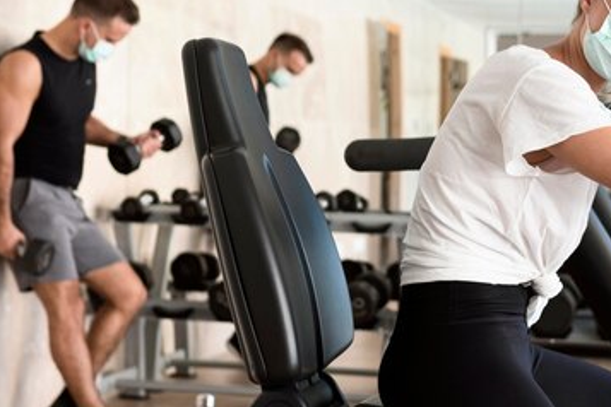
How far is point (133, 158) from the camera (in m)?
4.133
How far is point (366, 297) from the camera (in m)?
4.457
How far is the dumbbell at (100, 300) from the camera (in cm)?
454.7
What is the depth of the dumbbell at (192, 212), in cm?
458.6
